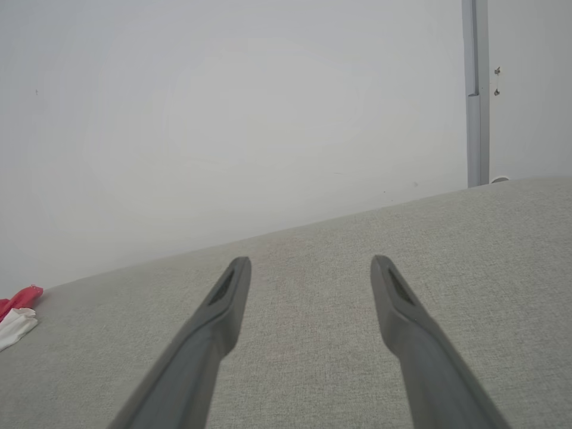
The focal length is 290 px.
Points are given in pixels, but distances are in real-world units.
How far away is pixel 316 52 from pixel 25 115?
0.58 m

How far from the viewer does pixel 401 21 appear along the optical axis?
0.48 metres

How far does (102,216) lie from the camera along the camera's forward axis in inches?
27.17

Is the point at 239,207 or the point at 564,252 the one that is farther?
the point at 239,207

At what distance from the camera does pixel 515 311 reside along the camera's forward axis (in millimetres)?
226

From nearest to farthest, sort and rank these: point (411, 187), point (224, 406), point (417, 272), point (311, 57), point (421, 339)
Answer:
1. point (421, 339)
2. point (224, 406)
3. point (417, 272)
4. point (311, 57)
5. point (411, 187)

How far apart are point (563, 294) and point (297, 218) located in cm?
48.1

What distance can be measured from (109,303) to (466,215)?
507 mm

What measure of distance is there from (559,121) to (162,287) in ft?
2.71

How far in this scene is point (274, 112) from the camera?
56.0 cm

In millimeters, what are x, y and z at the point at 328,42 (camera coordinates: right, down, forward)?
(73, -294, 502)

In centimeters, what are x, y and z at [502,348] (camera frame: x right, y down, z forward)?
(15.9, 9.8, 20.6)

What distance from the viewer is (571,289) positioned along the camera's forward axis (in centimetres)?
22.6

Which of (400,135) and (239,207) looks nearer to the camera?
(400,135)

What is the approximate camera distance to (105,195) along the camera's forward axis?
66.5 centimetres

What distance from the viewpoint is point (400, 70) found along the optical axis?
512 mm

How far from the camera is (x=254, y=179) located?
2.044 ft

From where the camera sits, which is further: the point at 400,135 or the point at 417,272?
the point at 400,135

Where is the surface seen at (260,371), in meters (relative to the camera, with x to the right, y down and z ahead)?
(-0.022, 0.135, 0.256)

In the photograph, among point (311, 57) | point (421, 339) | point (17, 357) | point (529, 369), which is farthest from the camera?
point (311, 57)

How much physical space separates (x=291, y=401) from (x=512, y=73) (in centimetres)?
69.2

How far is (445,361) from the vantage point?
6.5cm

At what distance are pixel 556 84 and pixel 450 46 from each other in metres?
0.27
